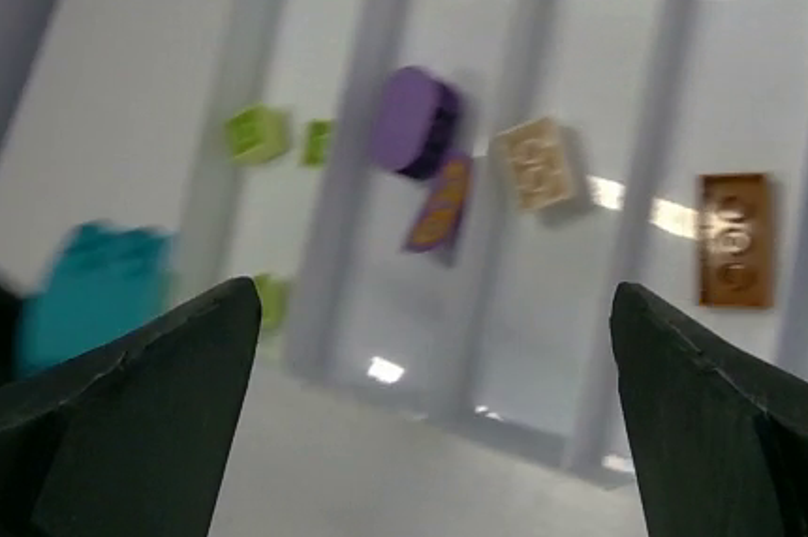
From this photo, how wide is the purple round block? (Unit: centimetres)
4.5
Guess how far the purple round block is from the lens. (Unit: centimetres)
41.9
